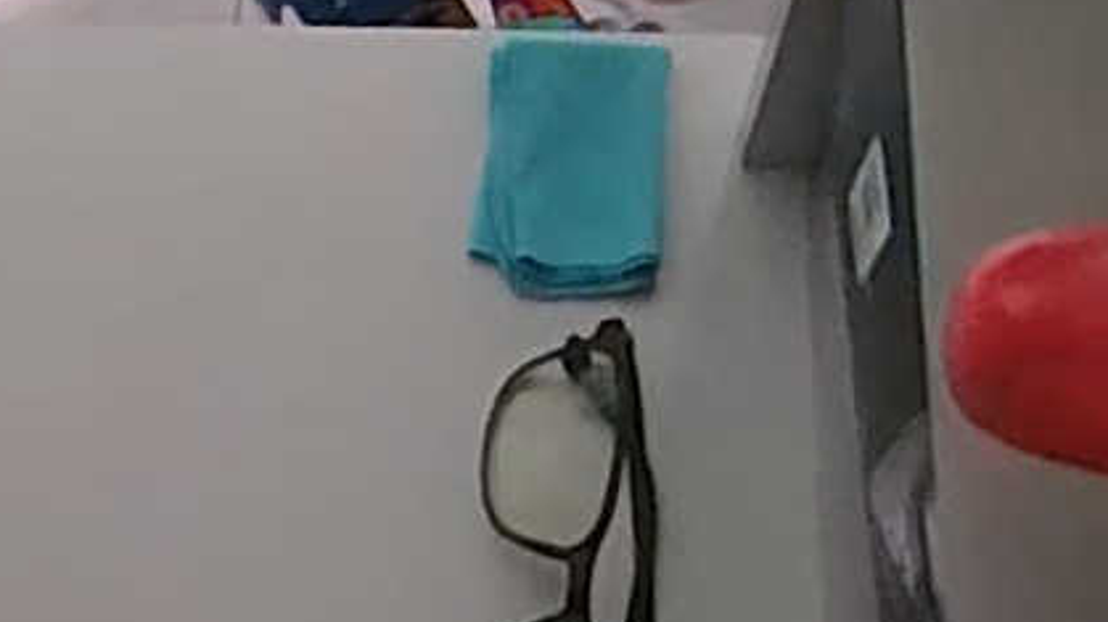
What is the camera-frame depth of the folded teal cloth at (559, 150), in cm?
43.7
